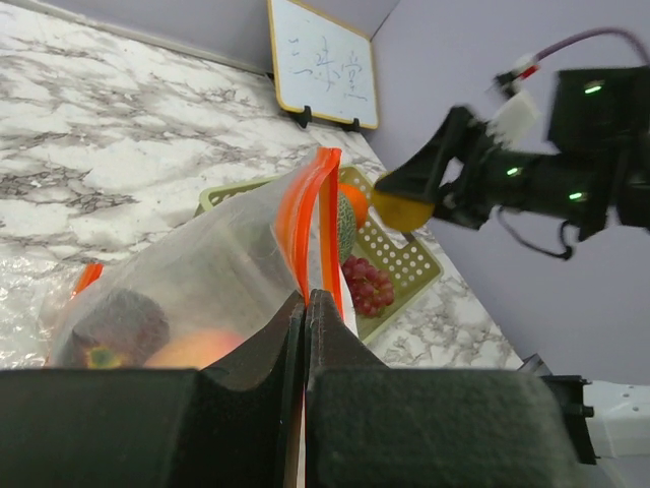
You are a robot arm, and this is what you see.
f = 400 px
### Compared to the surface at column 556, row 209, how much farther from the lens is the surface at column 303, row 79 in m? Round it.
about 0.40 m

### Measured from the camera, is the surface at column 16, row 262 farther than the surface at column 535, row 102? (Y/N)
N

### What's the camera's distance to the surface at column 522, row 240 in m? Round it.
about 0.72 m

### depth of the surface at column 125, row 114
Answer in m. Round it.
about 0.50 m

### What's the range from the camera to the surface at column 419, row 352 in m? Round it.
about 0.55 m

